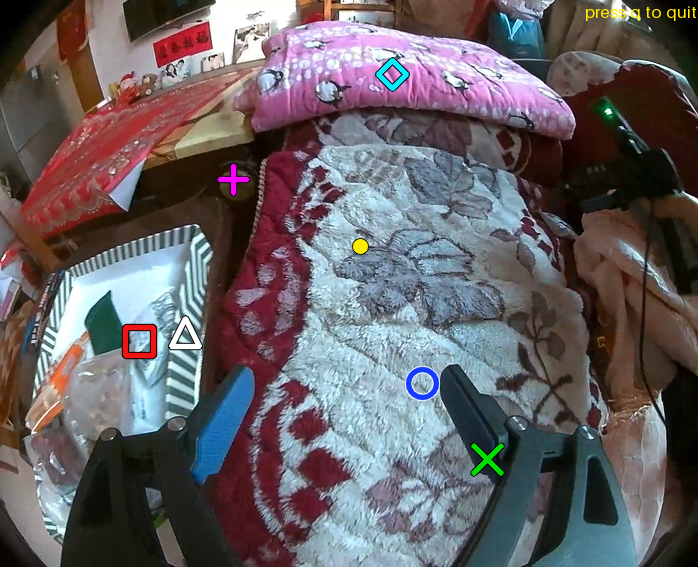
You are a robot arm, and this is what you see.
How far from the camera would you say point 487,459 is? About 6.1 cm
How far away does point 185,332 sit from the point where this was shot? About 16.4 cm
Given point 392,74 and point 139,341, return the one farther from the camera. Point 392,74
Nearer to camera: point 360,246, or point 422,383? Point 422,383
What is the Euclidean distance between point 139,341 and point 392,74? About 42.4 cm
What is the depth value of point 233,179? About 46.7 cm
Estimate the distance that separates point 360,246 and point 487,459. About 21.2 cm
